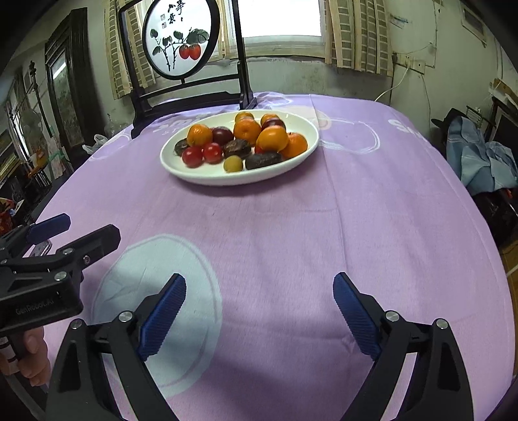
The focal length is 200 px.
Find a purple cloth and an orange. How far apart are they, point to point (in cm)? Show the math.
Purple cloth: at (375, 206), depth ≈ 20.8 cm
Orange: at (272, 139), depth ≈ 23.3 cm
Offset across the image ≈ 14.7 cm
Depth offset = 23.3 - 20.8 = 2.5 cm
Straight-line distance = √(offset across the image² + depth offset²) = √(14.7² + 2.5²) = 14.9 cm
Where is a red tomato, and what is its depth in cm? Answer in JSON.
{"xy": [193, 155], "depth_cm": 27.2}
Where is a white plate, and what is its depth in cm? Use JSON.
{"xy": [207, 177], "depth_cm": 21.3}
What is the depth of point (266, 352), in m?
0.13
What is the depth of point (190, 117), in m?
0.48
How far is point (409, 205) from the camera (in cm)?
20.2
